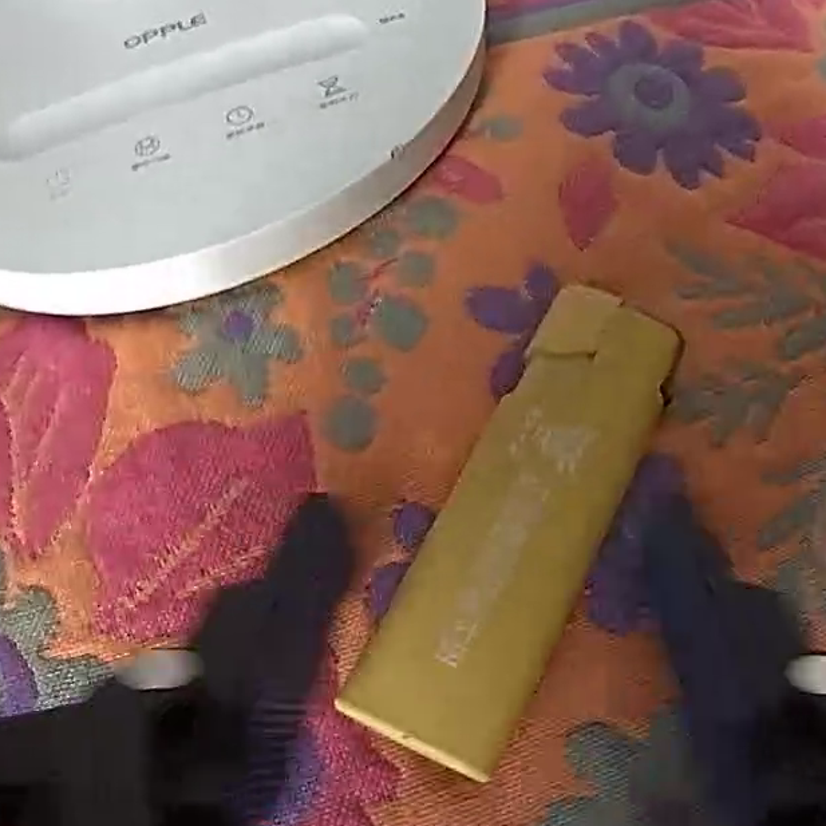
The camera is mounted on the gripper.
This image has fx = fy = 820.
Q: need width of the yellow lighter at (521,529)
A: roughly 2.3 centimetres
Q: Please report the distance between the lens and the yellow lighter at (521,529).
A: roughly 11.3 centimetres
